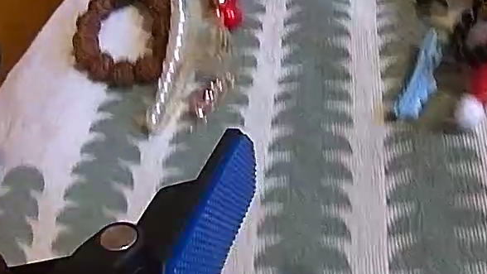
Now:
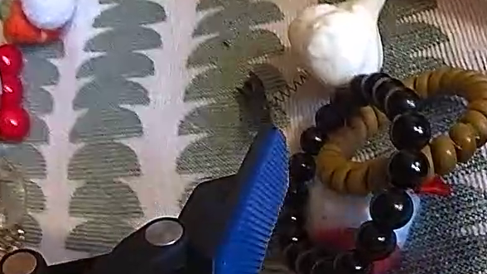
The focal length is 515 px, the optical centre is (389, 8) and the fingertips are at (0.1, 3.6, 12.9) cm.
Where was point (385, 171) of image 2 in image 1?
out of view
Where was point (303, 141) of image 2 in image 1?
[462, 18]
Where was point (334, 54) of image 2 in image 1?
out of view
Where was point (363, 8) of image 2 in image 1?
out of view
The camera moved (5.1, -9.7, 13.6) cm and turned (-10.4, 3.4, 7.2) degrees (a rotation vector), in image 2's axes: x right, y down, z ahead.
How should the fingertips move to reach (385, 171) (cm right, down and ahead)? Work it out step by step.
Same point in image 1: out of view, so can't triangulate
Depth by eye ≈ 12.6 cm
Right of the camera = (x - centre x) * depth / focal length = (385 - 389) * 12.6 / 515 = -0.1 cm
Down from the camera = (y - centre y) * depth / focal length = (171 - 8) * 12.6 / 515 = 4.0 cm
Offset = (right, down, depth) - fingertips = (-0.1, 4.0, 12.6) - (0.1, 3.6, 12.9) = (-0.2, 0.4, -0.3) cm
If I closed now, would that point be between the fingertips? yes
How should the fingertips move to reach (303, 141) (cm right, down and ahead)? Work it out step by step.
Same point in image 1: (462, 18)
Lens distortion: small
Without the rotation = (462, 18) rotated by (10.4, -3.4, -7.2) degrees = (427, -83)
Shift in y = -83 - 141 = -224 px
Pixels from centre = -83 - 8 = -91 px
Depth = (focal length * move down - pixels from centre * move ahead) / shift = (515 * (-9.7) - (-91) * 13.6) / (-224) = (-4995.5 - (-1237.6)) / (-224) = -3757.9 / (-224) = 16.8 cm
Right of the camera ≈ -2.9 cm
Down from the camera ≈ 4.5 cm
Offset = (right, down, depth) - fingertips = (-2.9, 4.5, 16.8) - (0.1, 3.6, 12.9) = (-3.0, 0.9, 3.9) cm
If I closed now, would that point be between the fingertips? no
